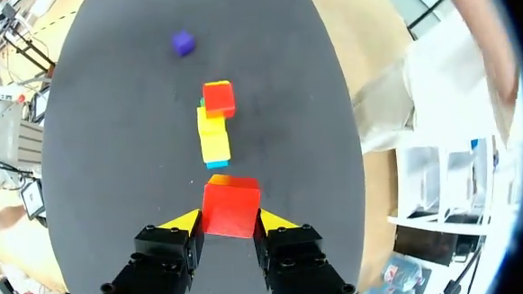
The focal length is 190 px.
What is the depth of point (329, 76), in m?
0.347
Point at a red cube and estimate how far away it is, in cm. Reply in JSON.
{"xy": [230, 208], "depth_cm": 9.4}
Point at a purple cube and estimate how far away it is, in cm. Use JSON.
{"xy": [182, 41], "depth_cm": 29.0}
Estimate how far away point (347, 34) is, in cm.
131.9
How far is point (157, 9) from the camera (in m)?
0.330
